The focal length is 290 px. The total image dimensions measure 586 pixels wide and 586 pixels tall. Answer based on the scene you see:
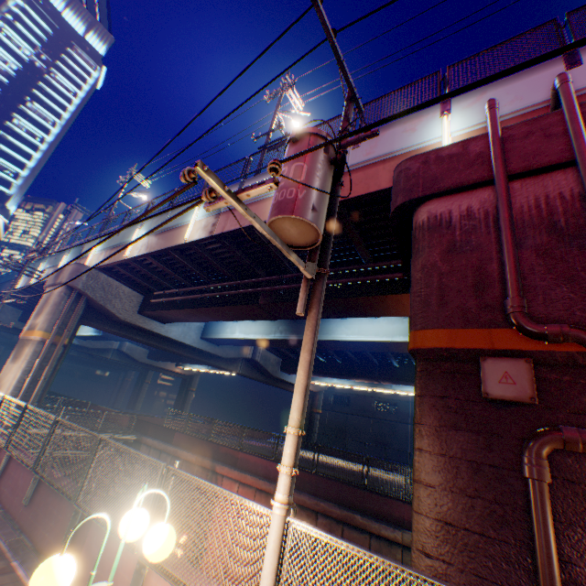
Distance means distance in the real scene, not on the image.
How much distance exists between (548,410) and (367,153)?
7.66 metres

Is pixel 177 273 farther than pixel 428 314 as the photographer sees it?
Yes

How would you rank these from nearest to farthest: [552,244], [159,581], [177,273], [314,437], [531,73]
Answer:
1. [159,581]
2. [552,244]
3. [531,73]
4. [177,273]
5. [314,437]

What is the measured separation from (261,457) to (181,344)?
1134cm

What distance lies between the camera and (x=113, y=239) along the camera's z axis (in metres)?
17.9

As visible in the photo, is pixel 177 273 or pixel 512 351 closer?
pixel 512 351

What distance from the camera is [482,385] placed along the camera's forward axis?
164 inches

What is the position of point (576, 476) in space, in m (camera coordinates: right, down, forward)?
(3.33, 2.16, 3.45)

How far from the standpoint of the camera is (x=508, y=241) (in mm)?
4641

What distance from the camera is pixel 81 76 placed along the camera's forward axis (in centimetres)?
5403

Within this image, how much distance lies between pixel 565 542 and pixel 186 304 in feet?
54.1

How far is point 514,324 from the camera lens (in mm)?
4184

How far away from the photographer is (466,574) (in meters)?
3.58

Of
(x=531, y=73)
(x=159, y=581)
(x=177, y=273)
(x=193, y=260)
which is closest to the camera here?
(x=159, y=581)

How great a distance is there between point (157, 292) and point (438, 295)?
1730cm

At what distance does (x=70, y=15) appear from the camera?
53.4 m

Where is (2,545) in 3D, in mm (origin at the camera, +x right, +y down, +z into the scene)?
(-5705, 4950, 5750)

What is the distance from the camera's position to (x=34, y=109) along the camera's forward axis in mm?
47969

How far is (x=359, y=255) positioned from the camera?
1070cm

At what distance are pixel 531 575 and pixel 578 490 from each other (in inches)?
43.1

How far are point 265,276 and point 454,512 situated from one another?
37.5 ft

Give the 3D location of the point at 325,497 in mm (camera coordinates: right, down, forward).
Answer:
(1476, 9292, 13305)

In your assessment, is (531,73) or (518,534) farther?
(531,73)
